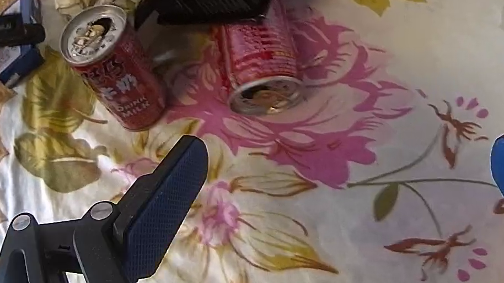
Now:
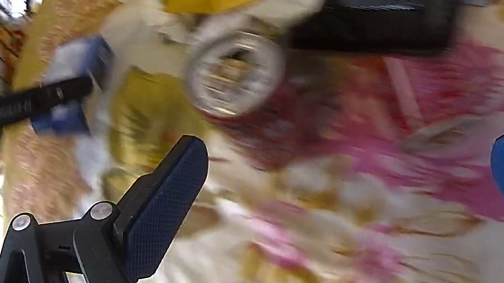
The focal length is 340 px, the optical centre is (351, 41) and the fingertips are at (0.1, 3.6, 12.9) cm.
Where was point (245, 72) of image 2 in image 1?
[103, 35]
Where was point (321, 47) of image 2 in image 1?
[177, 22]
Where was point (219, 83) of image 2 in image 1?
[83, 43]
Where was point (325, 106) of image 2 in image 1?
[183, 75]
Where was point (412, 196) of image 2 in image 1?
[249, 157]
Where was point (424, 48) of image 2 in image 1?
[245, 17]
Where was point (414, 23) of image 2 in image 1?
out of view
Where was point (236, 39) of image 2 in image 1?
[102, 11]
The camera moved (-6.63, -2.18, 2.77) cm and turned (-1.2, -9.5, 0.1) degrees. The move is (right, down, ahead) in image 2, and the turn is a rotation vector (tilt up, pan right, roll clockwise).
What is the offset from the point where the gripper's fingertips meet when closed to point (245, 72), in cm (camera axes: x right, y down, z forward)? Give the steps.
Same point in image 1: (103, 35)
Lens distortion: too large to triangulate
Estimated depth ≈ 14.8 cm
Right of the camera ≈ -4.8 cm
Down from the camera ≈ 1.4 cm
From the fingertips = (right, down, depth) - fingertips = (-4.8, 1.4, 14.8) - (0.1, 3.6, 12.9) = (-4.9, -2.2, 1.9) cm
Would closing now pinch that exact spot? no
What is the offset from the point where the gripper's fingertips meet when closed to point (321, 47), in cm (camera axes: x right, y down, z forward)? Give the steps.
Same point in image 1: (177, 22)
Lens distortion: too large to triangulate
Estimated depth ≈ 19.6 cm
Right of the camera = (x - centre x) · depth / focal length = (321 - 351) · 19.6 / 340 = -1.7 cm
Down from the camera = (y - centre y) · depth / focal length = (47 - 41) · 19.6 / 340 = 0.3 cm
From the fingertips = (right, down, depth) - fingertips = (-1.7, 0.3, 19.6) - (0.1, 3.6, 12.9) = (-1.8, -3.3, 6.7) cm
Would closing now pinch that exact spot? no
